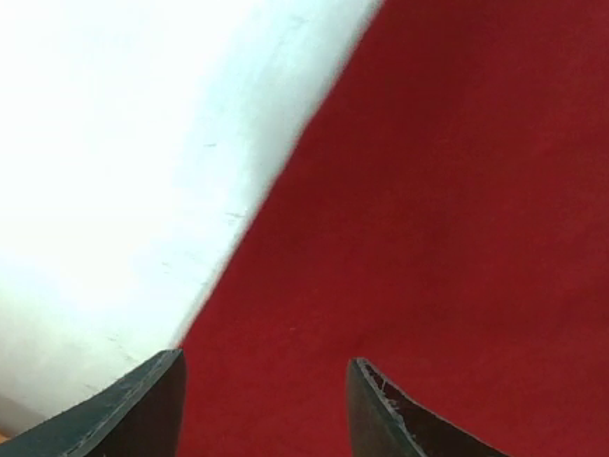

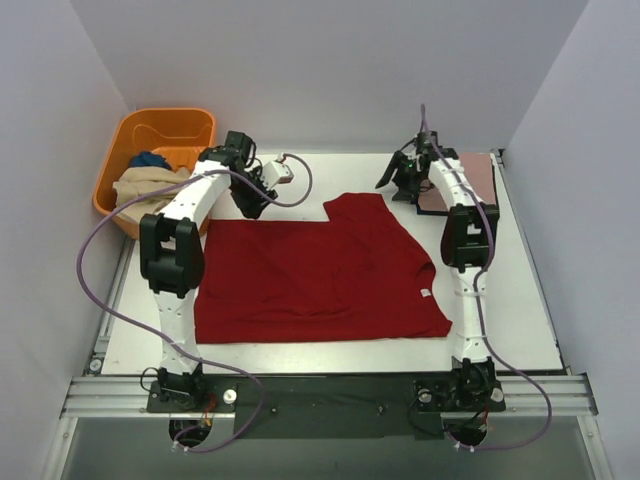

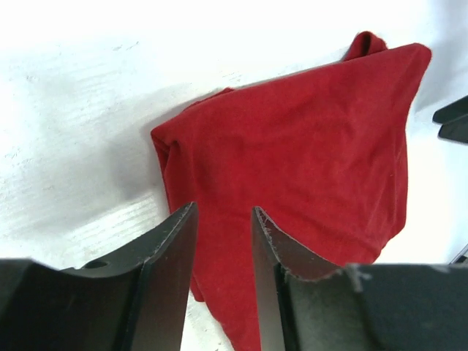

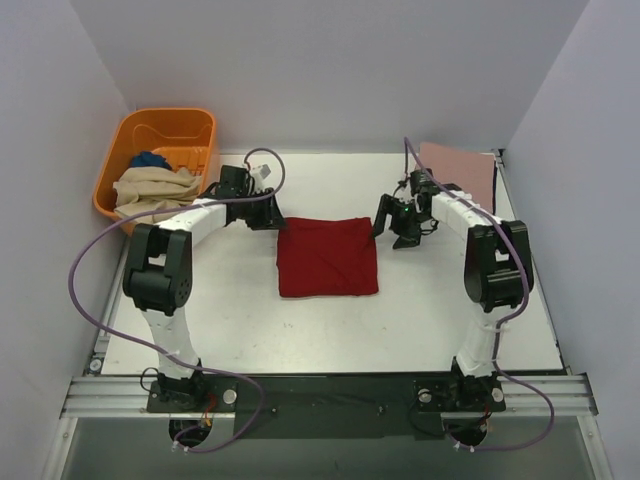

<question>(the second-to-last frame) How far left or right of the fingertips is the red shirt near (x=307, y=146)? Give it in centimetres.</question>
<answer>right: 6.5</answer>
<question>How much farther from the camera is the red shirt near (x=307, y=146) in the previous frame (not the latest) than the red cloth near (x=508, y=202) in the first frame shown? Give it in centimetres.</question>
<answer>3.4</answer>
